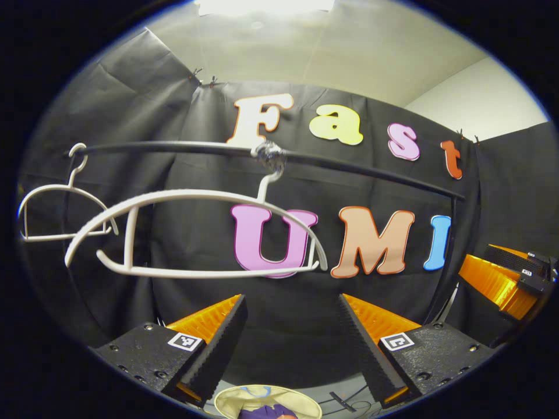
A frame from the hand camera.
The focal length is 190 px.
- Pick the farther one: the spot at pixel 181,95 or the spot at pixel 222,310.
- The spot at pixel 181,95
- What is the depth value of the spot at pixel 332,217 in centimeters?
- 59.8 cm
- distance from camera to the spot at pixel 305,201 in centimeters?
- 61.5 cm
